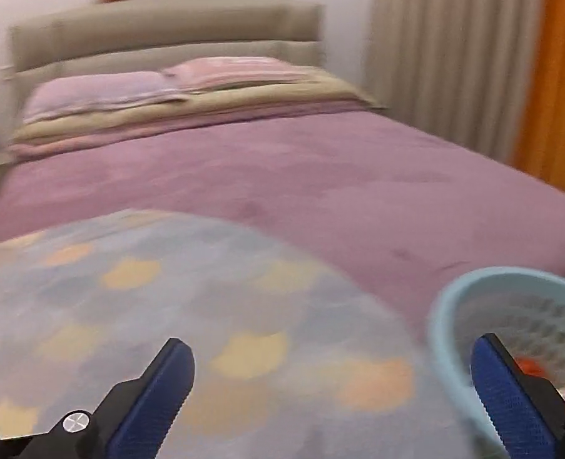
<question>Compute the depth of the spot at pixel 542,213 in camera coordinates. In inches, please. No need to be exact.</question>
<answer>35 in</answer>
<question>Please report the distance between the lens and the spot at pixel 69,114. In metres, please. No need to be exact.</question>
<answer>1.33 m</answer>
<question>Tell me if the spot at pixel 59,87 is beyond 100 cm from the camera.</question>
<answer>yep</answer>
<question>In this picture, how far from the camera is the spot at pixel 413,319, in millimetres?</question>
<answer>554 mm</answer>
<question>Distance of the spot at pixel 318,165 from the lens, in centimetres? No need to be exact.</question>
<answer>113 cm</answer>
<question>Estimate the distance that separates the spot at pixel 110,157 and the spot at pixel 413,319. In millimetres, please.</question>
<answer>1129 mm</answer>
